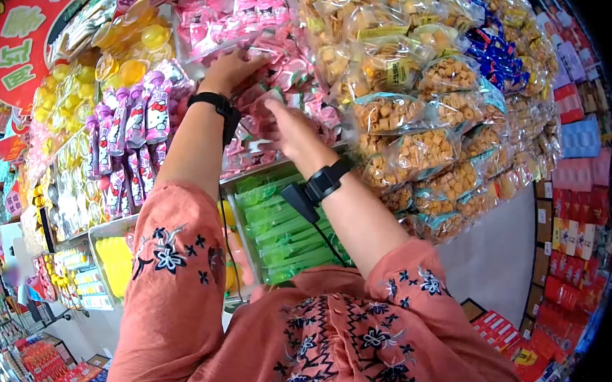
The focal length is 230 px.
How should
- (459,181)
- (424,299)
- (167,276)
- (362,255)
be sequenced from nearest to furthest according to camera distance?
1. (167,276)
2. (424,299)
3. (362,255)
4. (459,181)

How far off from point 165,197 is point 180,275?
9.2cm

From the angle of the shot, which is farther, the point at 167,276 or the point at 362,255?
the point at 362,255

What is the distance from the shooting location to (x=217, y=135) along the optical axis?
0.993ft

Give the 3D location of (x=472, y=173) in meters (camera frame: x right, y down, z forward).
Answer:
(0.323, -0.033, 0.346)

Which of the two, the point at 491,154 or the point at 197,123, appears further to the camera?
the point at 491,154

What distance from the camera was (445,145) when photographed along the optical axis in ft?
0.906

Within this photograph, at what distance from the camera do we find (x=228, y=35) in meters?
0.408

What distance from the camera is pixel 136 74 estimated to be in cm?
41.9

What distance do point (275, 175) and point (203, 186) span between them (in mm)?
277

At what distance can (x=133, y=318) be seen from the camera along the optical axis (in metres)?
0.122

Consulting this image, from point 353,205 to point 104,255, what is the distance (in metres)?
0.778

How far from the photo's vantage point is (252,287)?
0.525 metres

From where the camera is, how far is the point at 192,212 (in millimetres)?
216

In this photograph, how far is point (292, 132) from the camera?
0.333m

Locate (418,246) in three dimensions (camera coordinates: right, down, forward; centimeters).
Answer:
(15.8, 7.6, 27.9)

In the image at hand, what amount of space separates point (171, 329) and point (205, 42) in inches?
21.92

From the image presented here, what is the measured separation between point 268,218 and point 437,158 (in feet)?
1.243

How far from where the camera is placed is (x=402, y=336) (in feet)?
0.577

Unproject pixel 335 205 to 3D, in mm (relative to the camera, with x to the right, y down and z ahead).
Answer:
(42, 21, 323)

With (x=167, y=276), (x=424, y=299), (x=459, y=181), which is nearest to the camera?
(x=167, y=276)

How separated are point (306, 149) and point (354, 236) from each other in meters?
0.144

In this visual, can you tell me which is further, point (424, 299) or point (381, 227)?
point (381, 227)
